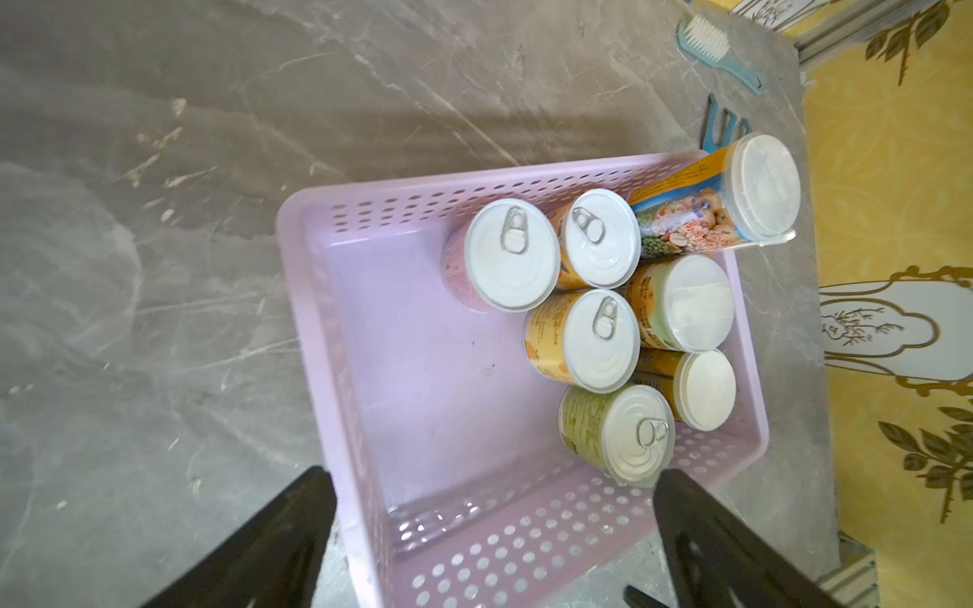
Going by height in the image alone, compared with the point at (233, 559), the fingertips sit higher.
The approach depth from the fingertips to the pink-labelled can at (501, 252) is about 6.4 inches.
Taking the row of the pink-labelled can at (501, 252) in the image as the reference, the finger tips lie below it.
